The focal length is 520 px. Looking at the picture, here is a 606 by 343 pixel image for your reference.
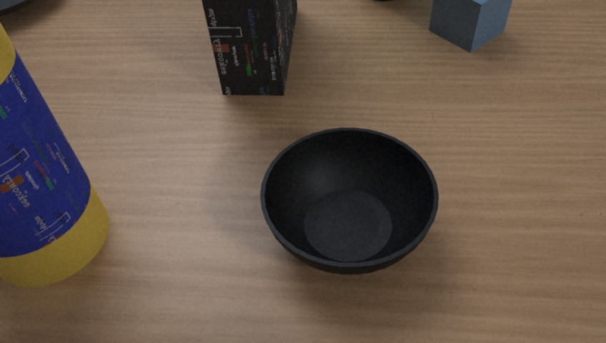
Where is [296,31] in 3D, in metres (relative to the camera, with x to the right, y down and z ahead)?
(-0.007, -0.150, 0.559)

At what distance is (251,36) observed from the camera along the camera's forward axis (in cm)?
44.3

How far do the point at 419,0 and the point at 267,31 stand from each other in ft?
0.753

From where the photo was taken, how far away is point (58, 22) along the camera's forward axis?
1.954 feet

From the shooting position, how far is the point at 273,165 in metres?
0.375

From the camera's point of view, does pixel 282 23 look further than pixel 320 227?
Yes

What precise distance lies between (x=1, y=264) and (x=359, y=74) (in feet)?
1.110

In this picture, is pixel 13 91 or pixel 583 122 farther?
pixel 583 122

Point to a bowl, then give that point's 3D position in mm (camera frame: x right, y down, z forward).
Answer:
[349, 200], at (35, 22, 402)

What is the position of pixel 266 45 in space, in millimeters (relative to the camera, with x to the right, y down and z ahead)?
(-31, -108, 449)

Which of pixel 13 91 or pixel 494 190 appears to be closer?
pixel 13 91

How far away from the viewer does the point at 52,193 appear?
1.081 ft

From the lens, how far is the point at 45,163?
0.317 m

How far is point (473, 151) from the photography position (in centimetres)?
43.3

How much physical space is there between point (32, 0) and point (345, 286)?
516 mm

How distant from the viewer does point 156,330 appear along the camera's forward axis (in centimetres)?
34.5

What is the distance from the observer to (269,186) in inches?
14.61

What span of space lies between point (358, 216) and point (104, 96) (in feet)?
0.921
